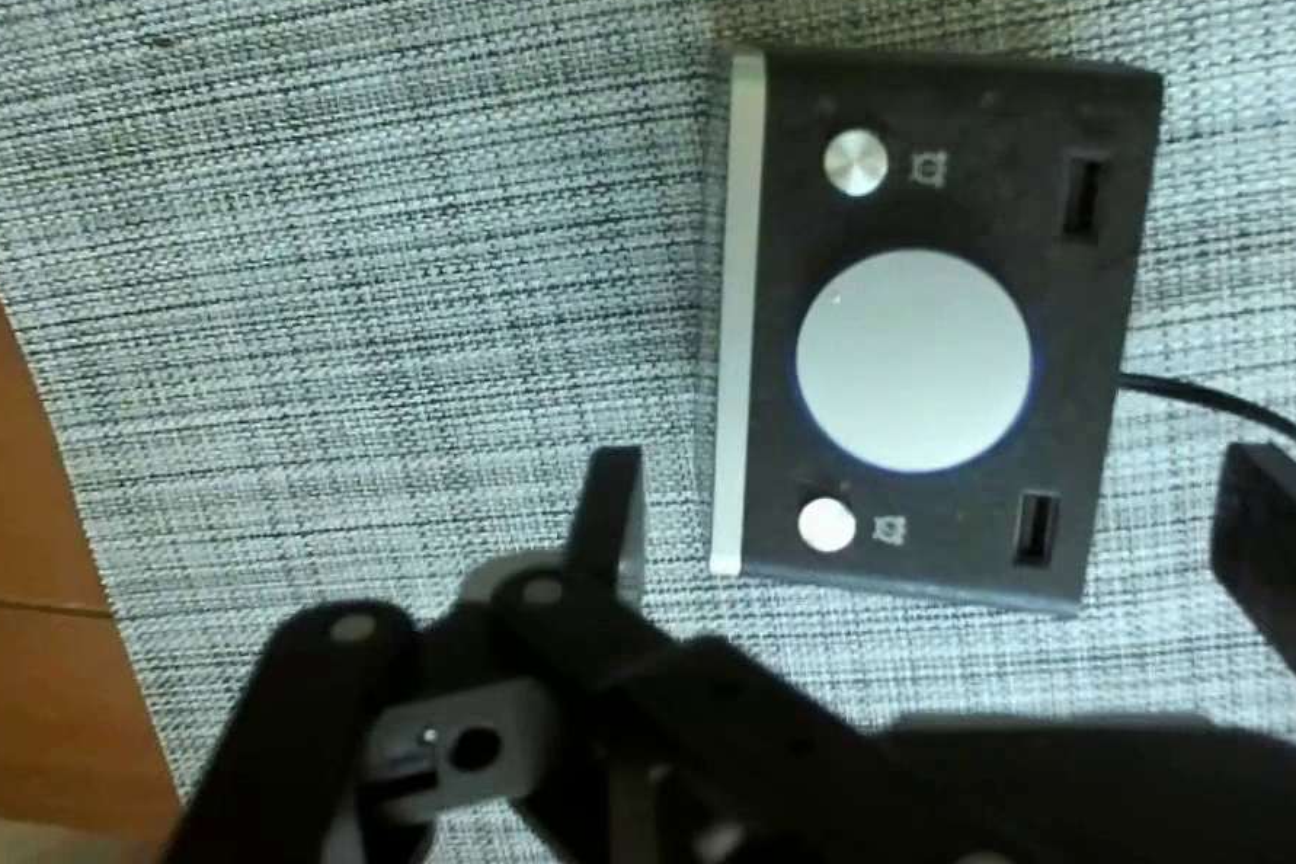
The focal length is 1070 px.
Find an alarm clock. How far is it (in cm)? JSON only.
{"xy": [937, 342], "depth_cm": 17.6}
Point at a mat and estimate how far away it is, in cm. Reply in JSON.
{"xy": [378, 253], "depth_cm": 25.8}
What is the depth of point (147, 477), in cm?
29.0
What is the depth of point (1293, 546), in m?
0.138
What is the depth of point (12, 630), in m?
0.318
